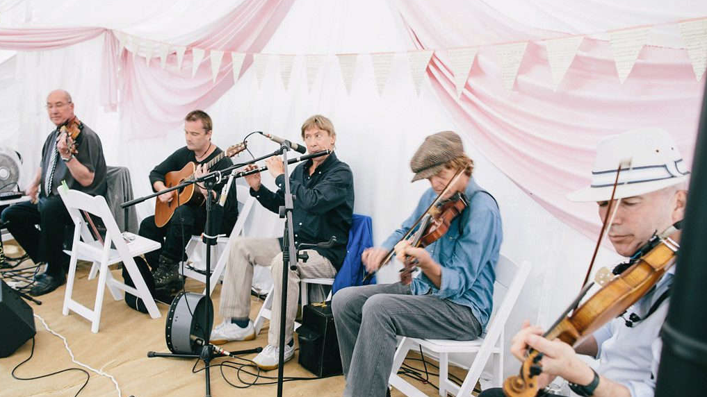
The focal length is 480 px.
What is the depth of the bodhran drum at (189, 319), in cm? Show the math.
Edge pixels: (189, 292), (189, 354)
Physical span parallel to the image plane ≈ 34.9 cm
Apparent span = 354 − 292 = 62 px
Distance = focal length × physical span ÷ apparent span = 480 × 34.9 ÷ 62 = 270.2 cm
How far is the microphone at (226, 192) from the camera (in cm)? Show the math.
Edge pixels: (231, 175), (220, 205)
Physical span parallel to the image plane ≈ 15.0 cm
Apparent span = √((231 − 220)² + (205 − 175)²) = 32 px
Distance = focal length × physical span ÷ apparent span = 480 × 15.0 ÷ 32 = 225.0 cm
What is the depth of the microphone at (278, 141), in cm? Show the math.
Edge pixels: (256, 131), (305, 151)
Physical span parallel to the image plane ≈ 26.0 cm
Apparent span = √((305 − 256)² + (151 − 131)²) = 53 px
Distance = focal length × physical span ÷ apparent span = 480 × 26.0 ÷ 53 = 235.5 cm
